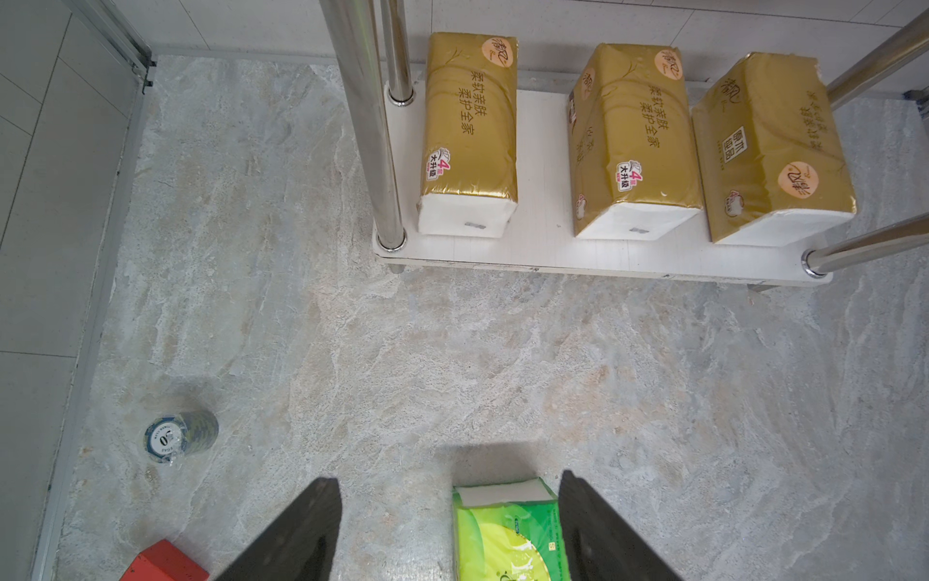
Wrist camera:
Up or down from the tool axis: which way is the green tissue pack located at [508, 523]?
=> down
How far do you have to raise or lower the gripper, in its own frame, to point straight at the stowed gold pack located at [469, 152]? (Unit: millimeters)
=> 72 millimetres up
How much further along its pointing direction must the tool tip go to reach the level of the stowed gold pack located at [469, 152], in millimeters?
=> 220 millimetres
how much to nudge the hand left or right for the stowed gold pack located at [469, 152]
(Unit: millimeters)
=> 14 millimetres right
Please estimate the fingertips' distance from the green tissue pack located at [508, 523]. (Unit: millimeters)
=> 225 millimetres
